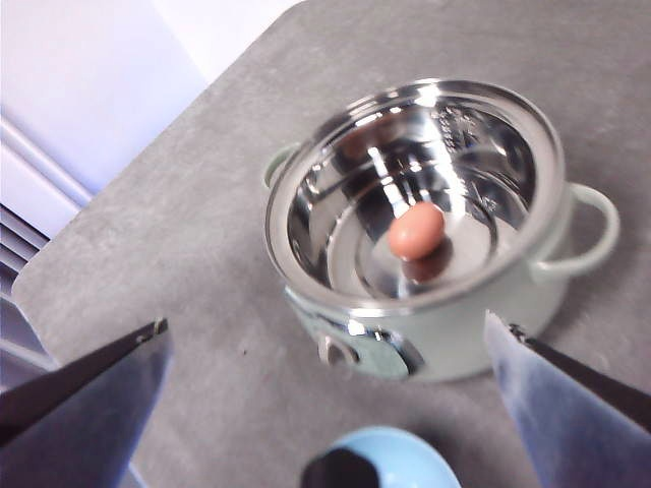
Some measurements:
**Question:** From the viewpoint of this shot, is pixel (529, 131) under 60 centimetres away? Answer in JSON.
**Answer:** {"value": true}

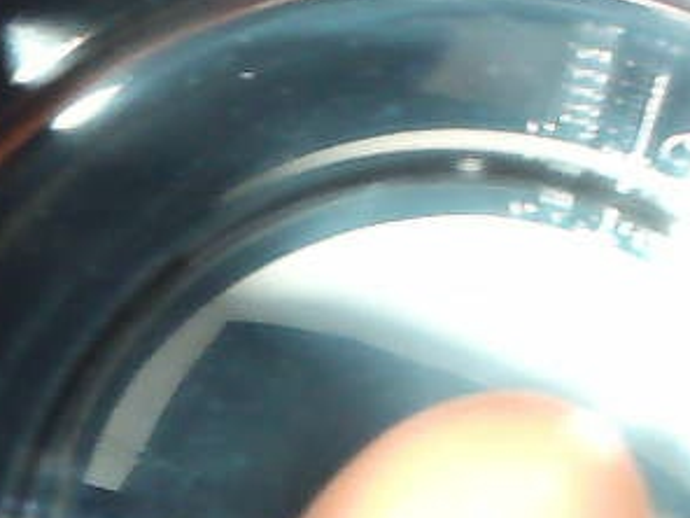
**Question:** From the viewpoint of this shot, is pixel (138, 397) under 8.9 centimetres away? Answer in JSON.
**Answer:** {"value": false}

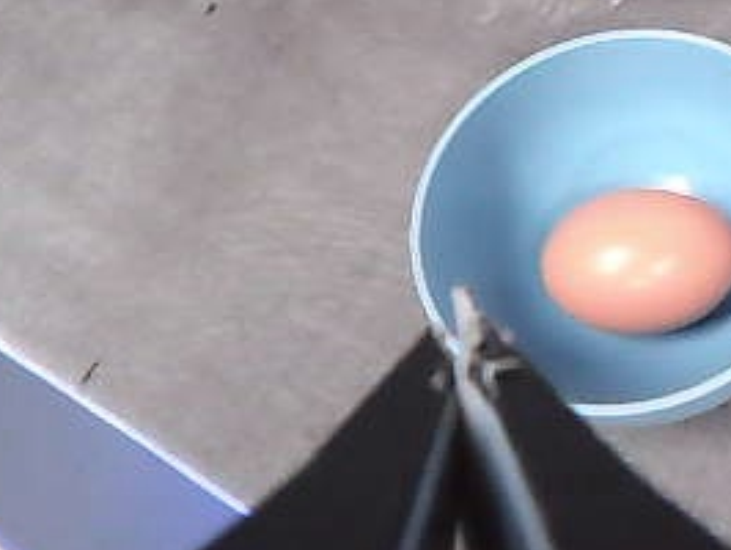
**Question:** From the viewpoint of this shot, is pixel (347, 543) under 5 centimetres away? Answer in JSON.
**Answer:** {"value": false}

